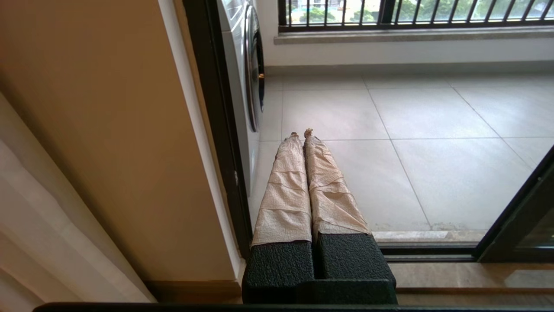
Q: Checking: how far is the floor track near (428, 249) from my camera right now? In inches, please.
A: Roughly 40.8 in.
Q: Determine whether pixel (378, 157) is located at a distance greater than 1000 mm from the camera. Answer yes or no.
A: yes
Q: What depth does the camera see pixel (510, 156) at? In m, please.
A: Roughly 1.504 m from the viewpoint.
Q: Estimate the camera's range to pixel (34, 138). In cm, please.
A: I'd estimate 59.9 cm.
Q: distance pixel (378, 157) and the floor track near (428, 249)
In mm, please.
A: They're about 624 mm apart.
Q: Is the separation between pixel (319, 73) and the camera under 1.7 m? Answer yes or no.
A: no
